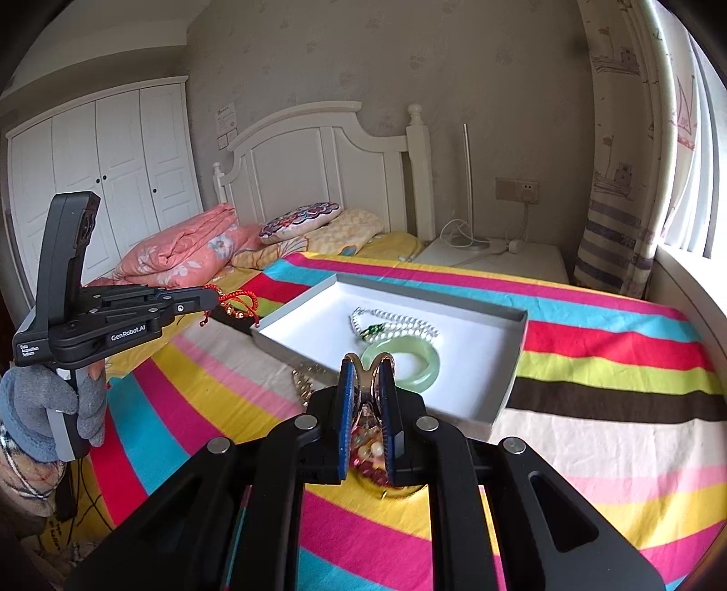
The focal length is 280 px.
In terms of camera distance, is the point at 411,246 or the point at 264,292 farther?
the point at 411,246

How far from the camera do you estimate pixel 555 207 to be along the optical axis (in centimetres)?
83.9

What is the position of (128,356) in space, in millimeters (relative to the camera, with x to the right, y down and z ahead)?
(-748, 177, 635)

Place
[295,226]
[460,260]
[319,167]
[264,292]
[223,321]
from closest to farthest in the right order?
1. [223,321]
2. [264,292]
3. [460,260]
4. [295,226]
5. [319,167]

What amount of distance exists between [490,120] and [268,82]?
4.026 ft

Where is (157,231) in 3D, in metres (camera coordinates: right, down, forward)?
(-1.659, -0.550, 1.742)

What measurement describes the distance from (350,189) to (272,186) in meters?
0.538

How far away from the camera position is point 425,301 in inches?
14.13

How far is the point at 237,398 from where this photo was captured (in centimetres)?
26.4

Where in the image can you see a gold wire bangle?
(366, 393)

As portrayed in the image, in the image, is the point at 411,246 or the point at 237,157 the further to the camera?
the point at 237,157

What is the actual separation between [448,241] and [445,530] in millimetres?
1072

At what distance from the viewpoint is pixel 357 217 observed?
1.163m

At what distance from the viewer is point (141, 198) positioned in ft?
5.082

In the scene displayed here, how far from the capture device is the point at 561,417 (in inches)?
7.31

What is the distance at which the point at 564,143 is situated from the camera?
0.703 meters

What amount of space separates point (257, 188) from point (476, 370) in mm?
1675

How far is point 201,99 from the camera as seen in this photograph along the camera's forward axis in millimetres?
1493
